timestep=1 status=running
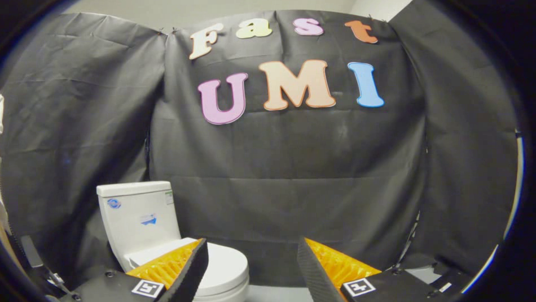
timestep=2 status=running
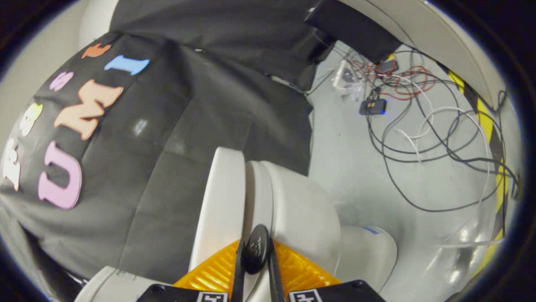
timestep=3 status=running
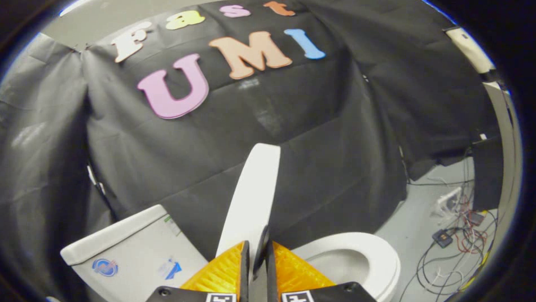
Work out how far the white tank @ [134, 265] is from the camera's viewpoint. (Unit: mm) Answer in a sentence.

In camera coordinates, the white tank @ [134, 265] has a depth of 207 millimeters.

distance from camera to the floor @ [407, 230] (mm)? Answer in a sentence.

The floor @ [407, 230] has a depth from the camera of 621 millimeters.

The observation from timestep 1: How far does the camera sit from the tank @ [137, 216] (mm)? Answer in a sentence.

Relative to the camera, the tank @ [137, 216] sits at a depth of 566 millimeters.

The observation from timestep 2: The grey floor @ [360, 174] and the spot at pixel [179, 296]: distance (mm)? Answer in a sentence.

The direct distance between the grey floor @ [360, 174] and the spot at pixel [179, 296] works out to 642 millimeters.

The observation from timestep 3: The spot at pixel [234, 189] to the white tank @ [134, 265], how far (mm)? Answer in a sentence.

Measured point to point, the spot at pixel [234, 189] and the white tank @ [134, 265] are 500 millimeters apart.

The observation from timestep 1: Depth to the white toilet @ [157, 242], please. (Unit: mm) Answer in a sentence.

The white toilet @ [157, 242] lies at roughly 622 millimeters from the camera.

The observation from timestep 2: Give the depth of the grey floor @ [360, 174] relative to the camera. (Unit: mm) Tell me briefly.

The grey floor @ [360, 174] is at a depth of 582 millimeters.

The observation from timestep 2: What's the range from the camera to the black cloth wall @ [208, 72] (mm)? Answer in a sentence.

Seen from the camera, the black cloth wall @ [208, 72] lies at a depth of 919 millimeters.

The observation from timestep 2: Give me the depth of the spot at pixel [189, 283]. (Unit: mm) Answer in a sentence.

Relative to the camera, the spot at pixel [189, 283] sits at a depth of 68 millimeters.

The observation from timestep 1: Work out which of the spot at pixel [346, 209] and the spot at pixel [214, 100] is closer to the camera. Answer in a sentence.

From the camera's viewpoint, the closer of the spot at pixel [346, 209] and the spot at pixel [214, 100] is the spot at pixel [346, 209].

